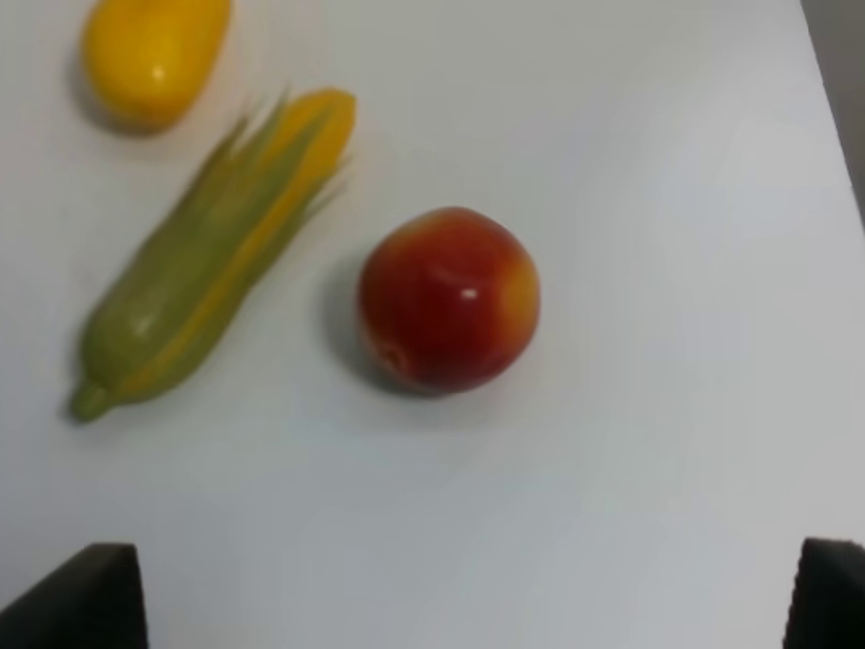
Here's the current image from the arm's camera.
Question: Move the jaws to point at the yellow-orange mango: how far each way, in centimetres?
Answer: left by 12.7 centimetres and up by 3.4 centimetres

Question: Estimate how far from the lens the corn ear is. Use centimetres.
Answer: 42.5 centimetres

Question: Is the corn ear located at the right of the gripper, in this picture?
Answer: no

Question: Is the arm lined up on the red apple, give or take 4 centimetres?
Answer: no

